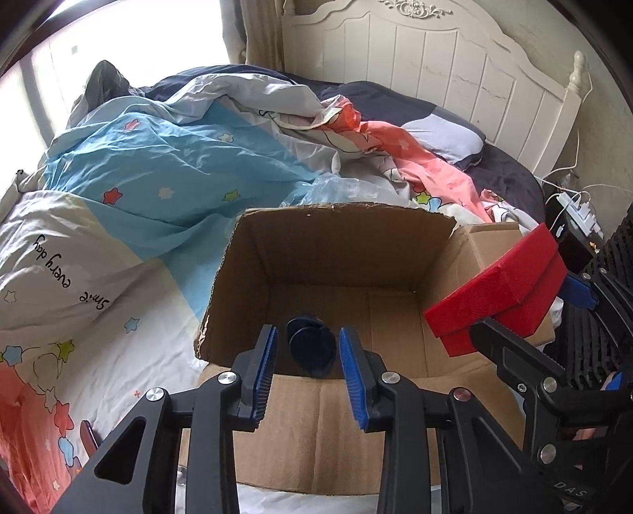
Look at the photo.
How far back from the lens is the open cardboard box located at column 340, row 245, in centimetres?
Approximately 29.2 cm.

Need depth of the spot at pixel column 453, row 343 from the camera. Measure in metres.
It's about 0.116 m away.

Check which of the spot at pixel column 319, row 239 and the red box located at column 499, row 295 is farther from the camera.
My answer is the spot at pixel column 319, row 239.

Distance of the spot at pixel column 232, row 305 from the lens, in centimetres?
I'd say 22.5 cm.

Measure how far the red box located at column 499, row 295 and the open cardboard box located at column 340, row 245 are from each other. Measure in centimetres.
Around 22.3 cm.

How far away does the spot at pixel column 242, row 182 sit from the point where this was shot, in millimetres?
429 mm, roughly.

